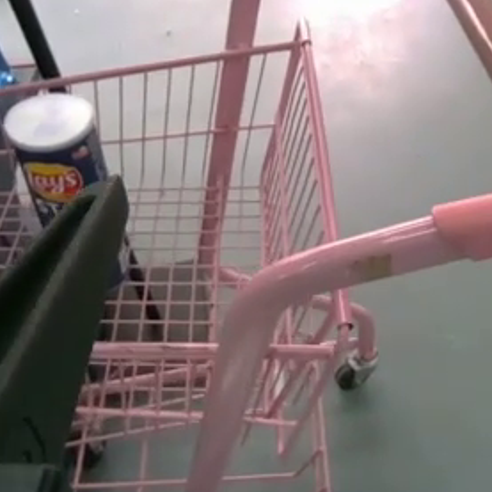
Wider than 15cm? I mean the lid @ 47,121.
no
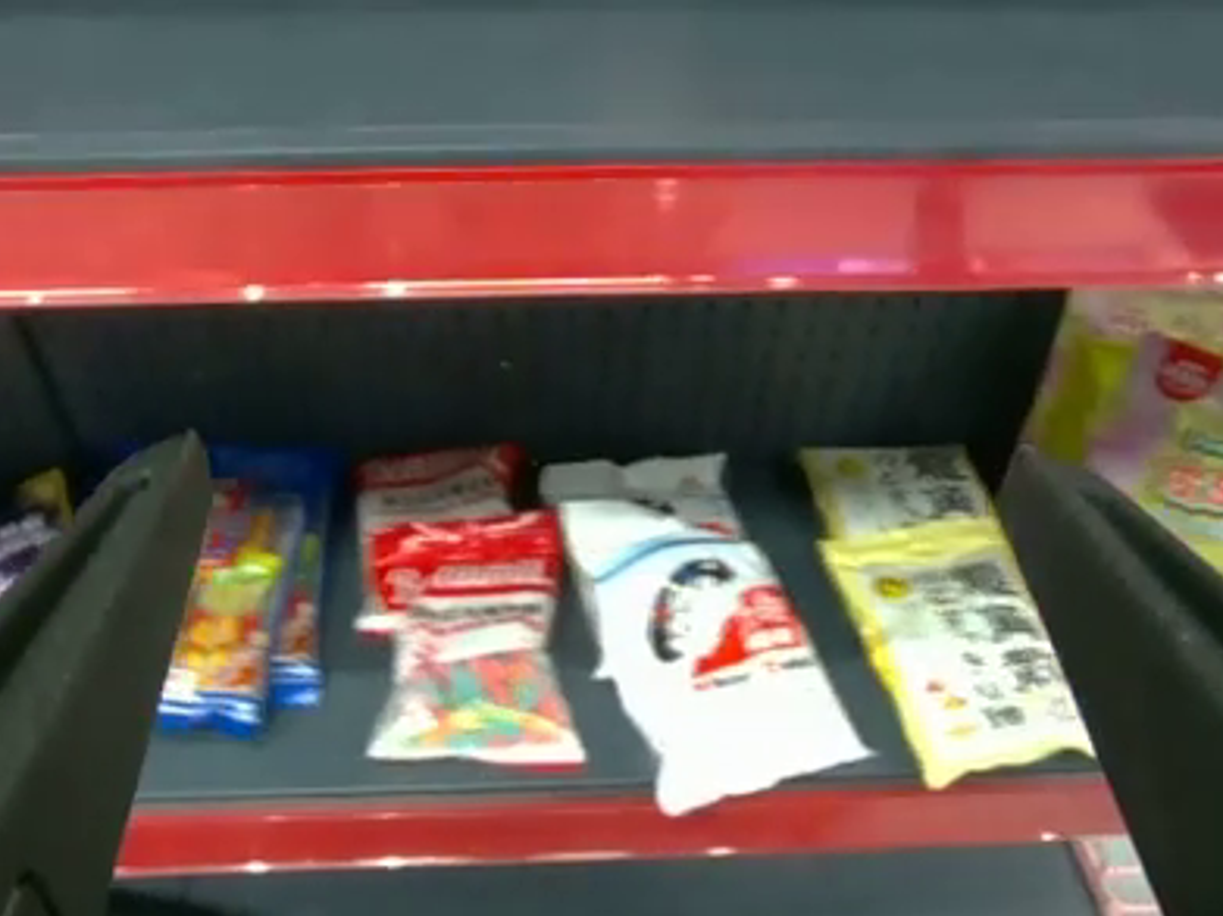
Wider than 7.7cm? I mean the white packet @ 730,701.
yes
